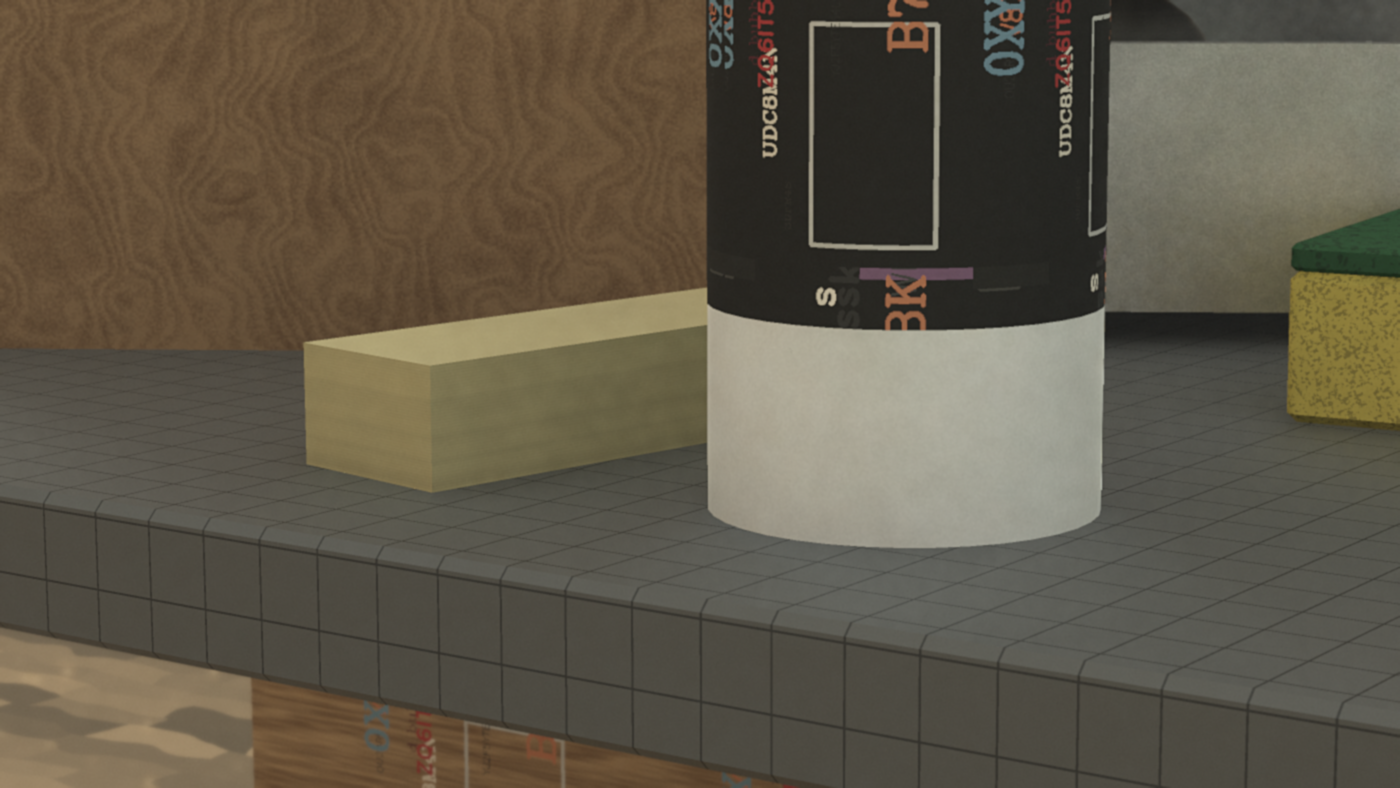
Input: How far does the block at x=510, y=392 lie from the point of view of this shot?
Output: approximately 0.64 metres
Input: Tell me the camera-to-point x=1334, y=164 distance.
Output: approximately 0.80 metres
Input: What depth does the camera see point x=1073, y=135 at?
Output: approximately 0.58 metres
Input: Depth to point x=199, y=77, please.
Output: approximately 0.80 metres
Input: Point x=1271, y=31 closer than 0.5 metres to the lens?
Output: no
